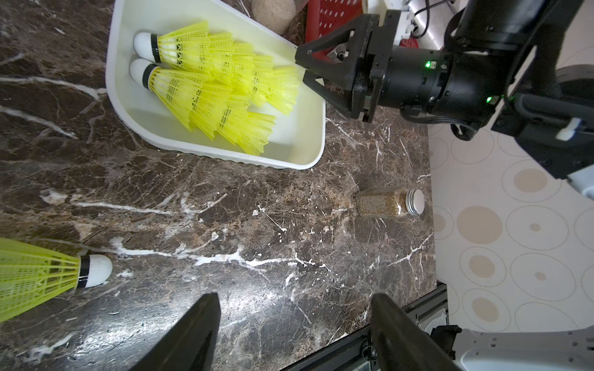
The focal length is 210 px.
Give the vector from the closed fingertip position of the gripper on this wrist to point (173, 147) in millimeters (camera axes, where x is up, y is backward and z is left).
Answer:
(84, -100, 113)

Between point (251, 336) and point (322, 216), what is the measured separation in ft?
0.671

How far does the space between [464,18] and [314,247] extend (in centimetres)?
32.3

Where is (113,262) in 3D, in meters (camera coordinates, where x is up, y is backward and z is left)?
(-0.074, -0.212, 0.185)

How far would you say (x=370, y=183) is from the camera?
478 mm

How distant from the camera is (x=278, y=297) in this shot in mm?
318

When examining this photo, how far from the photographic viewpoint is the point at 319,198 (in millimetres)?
382

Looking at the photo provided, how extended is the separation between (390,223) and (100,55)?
1.888ft

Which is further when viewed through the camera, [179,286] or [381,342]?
[179,286]

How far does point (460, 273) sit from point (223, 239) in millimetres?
737

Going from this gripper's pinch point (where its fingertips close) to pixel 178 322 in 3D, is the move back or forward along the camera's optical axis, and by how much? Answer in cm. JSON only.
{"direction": "back", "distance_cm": 2.1}

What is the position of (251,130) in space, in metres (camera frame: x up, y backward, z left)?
(0.064, -0.257, 0.053)

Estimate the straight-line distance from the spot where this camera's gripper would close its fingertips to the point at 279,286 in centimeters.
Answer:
24.7

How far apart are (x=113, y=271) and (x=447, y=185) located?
2.769ft

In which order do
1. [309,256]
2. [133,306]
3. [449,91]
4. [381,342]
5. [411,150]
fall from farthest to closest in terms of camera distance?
[411,150] → [309,256] → [133,306] → [449,91] → [381,342]

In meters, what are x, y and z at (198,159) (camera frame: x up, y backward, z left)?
(0.031, -0.266, 0.123)

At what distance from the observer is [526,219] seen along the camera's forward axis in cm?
54.3

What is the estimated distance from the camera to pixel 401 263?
20.76 inches

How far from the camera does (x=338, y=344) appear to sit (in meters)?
0.381

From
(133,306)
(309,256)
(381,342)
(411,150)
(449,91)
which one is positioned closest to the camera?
(381,342)

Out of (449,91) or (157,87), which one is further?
(157,87)

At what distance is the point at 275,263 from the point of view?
1.046ft

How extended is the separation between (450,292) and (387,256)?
1.185 feet

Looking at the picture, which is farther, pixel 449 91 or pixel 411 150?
pixel 411 150

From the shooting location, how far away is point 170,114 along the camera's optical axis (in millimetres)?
248

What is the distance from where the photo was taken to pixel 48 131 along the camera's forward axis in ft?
0.632

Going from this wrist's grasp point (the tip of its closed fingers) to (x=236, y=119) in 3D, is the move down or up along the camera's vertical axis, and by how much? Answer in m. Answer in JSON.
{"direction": "up", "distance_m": 0.123}
